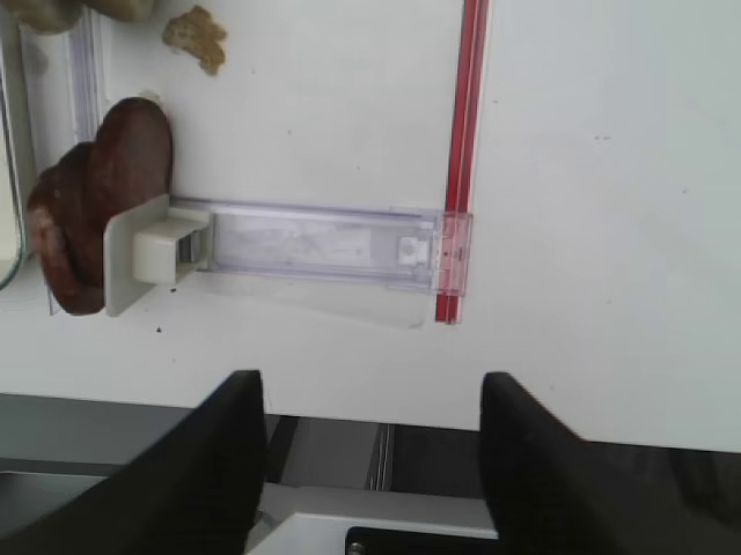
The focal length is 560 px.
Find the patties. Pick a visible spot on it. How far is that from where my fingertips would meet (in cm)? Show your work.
Where the fingertips would meet: at (372, 416), depth ~ 11.9 cm
Patties: at (98, 207), depth ~ 20.3 cm
Forward = object depth - fingertip depth = 20.3 - 11.9 = 8.4 cm
Right of the fingertips ~ -9.8 cm
Down from the fingertips ~ -5.2 cm
Total distance = sqrt(forward**2 + right**2 + down**2) = sqrt(8.4**2 + (-9.8)**2 + (-5.2)**2) = 13.9 cm
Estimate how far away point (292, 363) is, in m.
0.28
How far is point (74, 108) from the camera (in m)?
0.25
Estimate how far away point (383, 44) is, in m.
0.23
